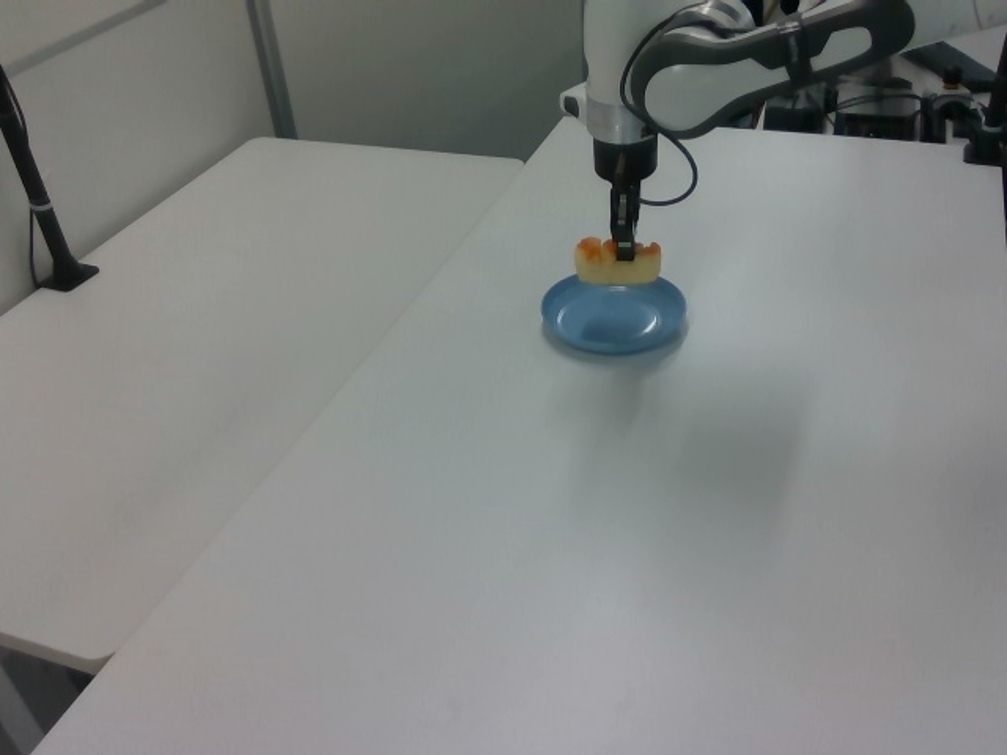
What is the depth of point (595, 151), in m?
1.118
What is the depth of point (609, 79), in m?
1.029
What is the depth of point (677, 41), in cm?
91.9
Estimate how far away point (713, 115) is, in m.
0.927
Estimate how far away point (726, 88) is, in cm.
90.6
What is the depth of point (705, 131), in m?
0.948
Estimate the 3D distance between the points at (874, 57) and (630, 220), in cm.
33.5
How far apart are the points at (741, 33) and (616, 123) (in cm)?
16.2
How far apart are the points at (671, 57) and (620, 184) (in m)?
0.223
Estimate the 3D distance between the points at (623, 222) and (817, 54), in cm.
31.3
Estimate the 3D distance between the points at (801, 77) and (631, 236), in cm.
31.3
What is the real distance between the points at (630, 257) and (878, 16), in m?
0.438
